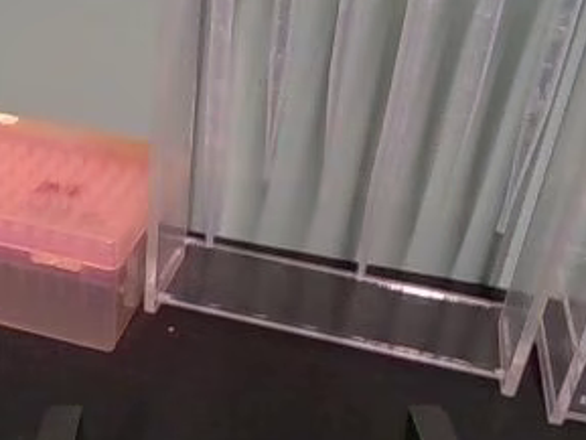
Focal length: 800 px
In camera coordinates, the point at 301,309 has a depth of 35.5 cm.
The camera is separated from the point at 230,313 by 34.6 cm.
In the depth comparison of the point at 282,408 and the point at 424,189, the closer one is the point at 282,408.
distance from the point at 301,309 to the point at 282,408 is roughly 6.0 cm
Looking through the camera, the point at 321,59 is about 34.3 cm away.
